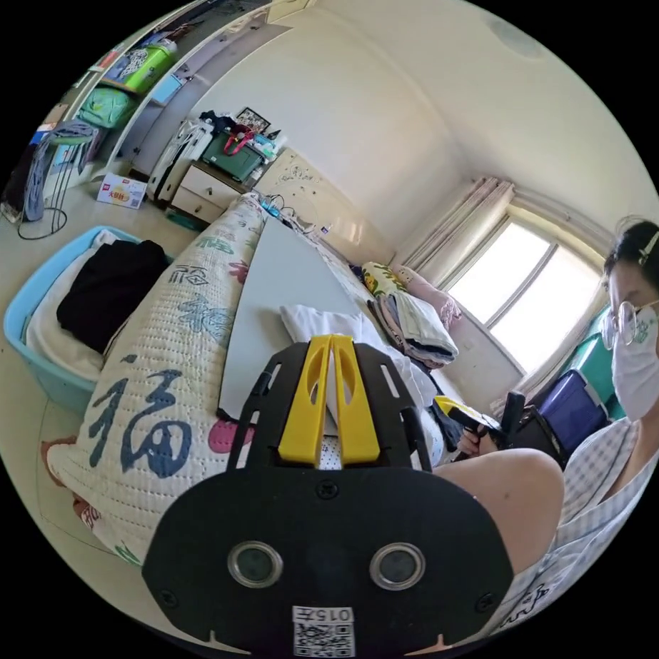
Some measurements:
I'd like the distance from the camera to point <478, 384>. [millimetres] 1427 millimetres
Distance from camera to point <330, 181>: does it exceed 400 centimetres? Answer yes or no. No
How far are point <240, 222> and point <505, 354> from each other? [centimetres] 211.6 centimetres
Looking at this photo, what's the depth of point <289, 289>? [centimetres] 44.4 centimetres
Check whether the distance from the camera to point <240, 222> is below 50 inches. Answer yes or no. Yes
